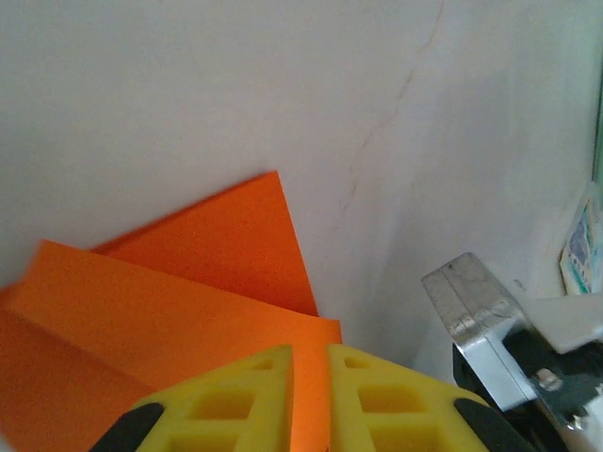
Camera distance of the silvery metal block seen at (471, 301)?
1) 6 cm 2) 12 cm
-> 2
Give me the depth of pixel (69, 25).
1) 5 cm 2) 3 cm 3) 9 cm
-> 3
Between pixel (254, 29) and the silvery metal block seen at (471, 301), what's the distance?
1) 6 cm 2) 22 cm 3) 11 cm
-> 3
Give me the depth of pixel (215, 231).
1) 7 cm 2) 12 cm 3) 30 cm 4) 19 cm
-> 2
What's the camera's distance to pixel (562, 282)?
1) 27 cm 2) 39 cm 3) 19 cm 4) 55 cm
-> 2
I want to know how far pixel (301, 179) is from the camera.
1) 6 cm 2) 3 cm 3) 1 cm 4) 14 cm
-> 4
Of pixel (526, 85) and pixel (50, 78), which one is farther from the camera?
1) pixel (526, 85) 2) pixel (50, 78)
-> 1
